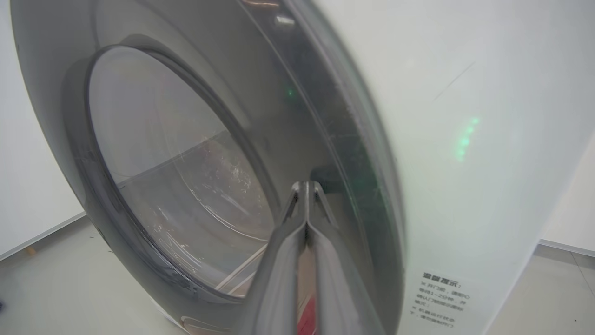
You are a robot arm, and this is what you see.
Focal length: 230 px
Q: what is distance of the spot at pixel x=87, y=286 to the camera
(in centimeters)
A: 68.2
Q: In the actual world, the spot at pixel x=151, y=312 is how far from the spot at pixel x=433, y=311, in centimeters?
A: 69.7
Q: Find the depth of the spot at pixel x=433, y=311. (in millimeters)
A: 150
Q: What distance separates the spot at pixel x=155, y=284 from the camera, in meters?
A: 0.319
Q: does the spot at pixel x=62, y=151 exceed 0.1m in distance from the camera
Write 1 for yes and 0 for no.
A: 1
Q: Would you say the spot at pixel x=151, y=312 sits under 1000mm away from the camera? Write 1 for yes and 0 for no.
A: 1
